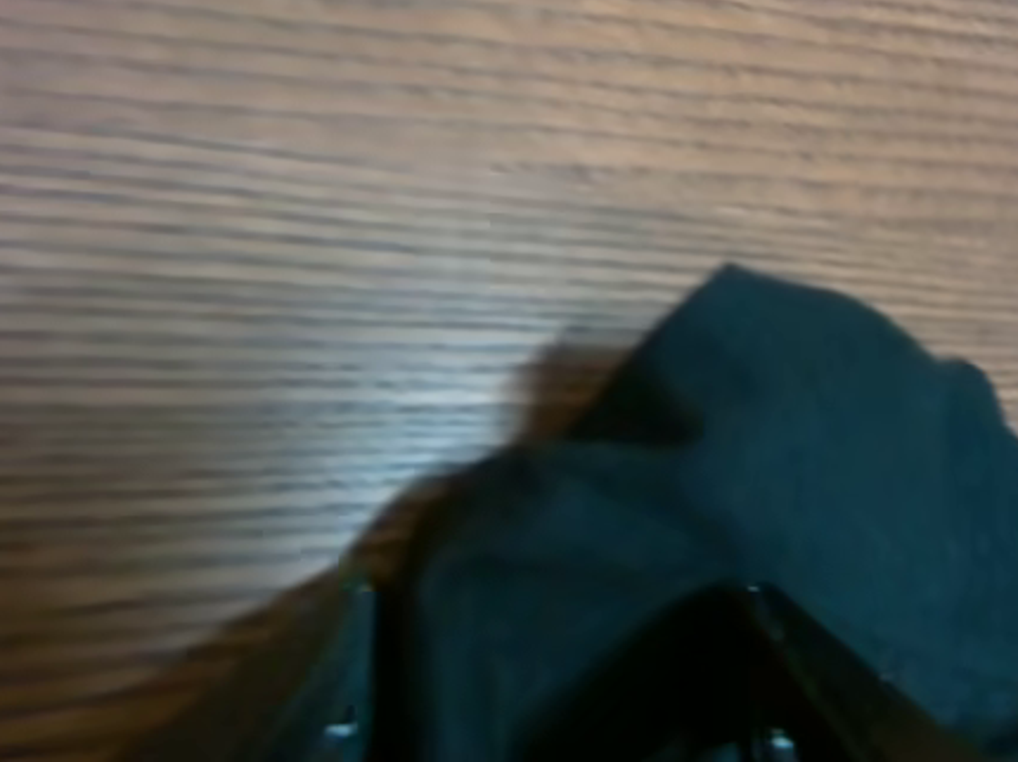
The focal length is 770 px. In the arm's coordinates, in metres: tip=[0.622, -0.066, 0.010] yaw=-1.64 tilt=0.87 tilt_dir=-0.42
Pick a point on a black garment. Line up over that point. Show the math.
Black garment: pixel (789, 455)
Where the gripper would land: (538, 609)
Gap right in the image ≈ 0.040 m
Gap up in the image ≈ 0.024 m
Image right, in the arm's axes = (cos(yaw), sin(yaw)) = (cos(-1.64), sin(-1.64)) = (-0.069, -0.998)
Image up, in the arm's axes = (-sin(yaw), cos(yaw)) = (0.998, -0.069)
Move = gap right × image right + gap up × image up = 0.040 × (-0.069, -0.998) + 0.024 × (0.998, -0.069) = (0.021, -0.042) m
New position = tip + move = (0.622, -0.066) + (0.021, -0.042) = (0.643, -0.108) m
Distance to move = √(0.021² + (-0.042)²) = 0.047 m
Lined up before moving (within 0.02 m)? 0.047 ≥ 0.02, so no
